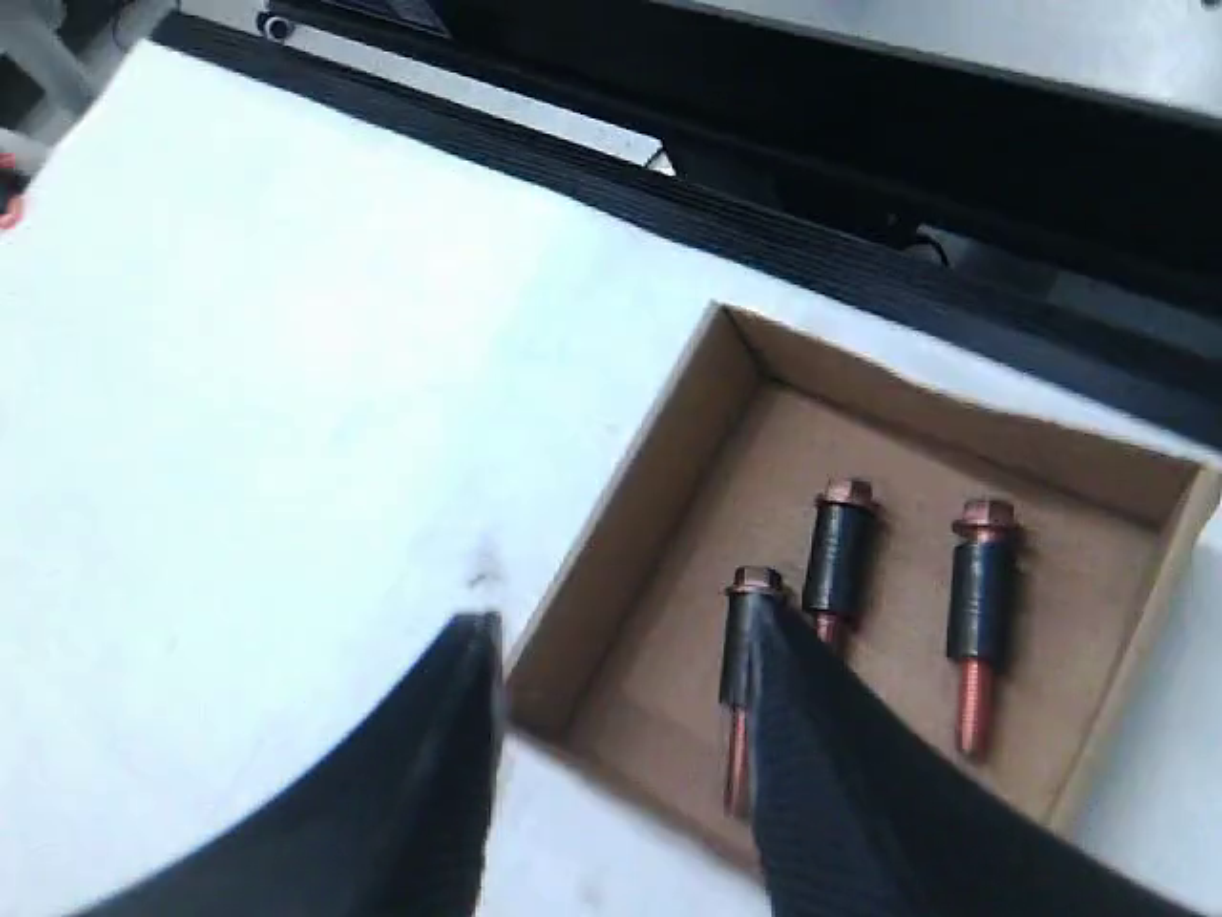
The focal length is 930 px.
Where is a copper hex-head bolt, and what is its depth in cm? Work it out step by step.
Pixel: (986, 554)
Opposite edges: (973, 757), (988, 498)
Size in the image = √((988 − 973)² + (757 − 498)²) = 259 px
Actual size ≈ 8.2 cm
Distance from the camera = focal length × actual size / size in the image = 930 × 8.2 / 259 = 29.4 cm
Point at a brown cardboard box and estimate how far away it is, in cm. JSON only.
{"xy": [766, 411], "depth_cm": 35.5}
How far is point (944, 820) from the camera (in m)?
0.073
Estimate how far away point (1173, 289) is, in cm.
31.8
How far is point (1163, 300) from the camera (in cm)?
32.5
